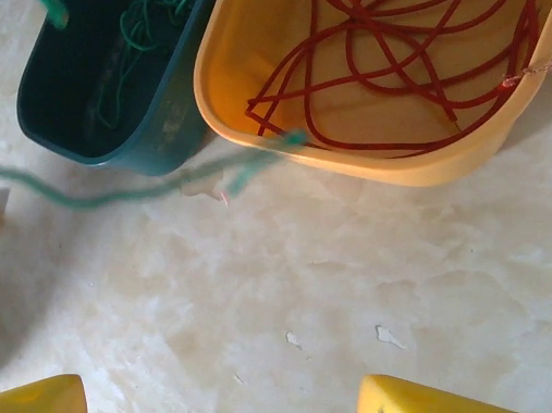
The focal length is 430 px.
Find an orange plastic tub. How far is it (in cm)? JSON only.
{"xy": [250, 35], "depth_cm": 25.7}
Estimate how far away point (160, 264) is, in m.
0.312
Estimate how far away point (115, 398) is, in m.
0.311
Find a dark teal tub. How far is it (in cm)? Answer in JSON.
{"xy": [156, 132], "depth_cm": 26.3}
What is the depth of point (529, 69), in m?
0.150
